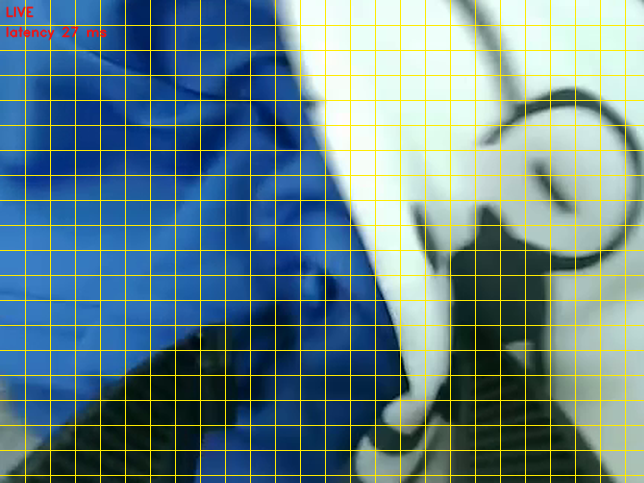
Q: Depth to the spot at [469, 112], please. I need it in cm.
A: approximately 12.3 cm
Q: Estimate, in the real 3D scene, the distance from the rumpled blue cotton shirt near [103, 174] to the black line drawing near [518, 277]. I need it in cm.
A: approximately 8.9 cm
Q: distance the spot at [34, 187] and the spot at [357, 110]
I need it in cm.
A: approximately 7.6 cm
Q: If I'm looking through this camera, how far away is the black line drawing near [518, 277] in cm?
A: approximately 12.6 cm
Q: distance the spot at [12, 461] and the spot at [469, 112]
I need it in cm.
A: approximately 13.4 cm
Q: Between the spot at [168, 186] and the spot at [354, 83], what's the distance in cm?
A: approximately 5.0 cm
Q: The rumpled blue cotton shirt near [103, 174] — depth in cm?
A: approximately 14.6 cm
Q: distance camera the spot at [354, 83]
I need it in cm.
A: approximately 12.0 cm
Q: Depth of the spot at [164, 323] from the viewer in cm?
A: approximately 13.9 cm
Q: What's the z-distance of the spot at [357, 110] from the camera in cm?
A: approximately 11.9 cm
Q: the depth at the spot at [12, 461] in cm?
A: approximately 16.1 cm
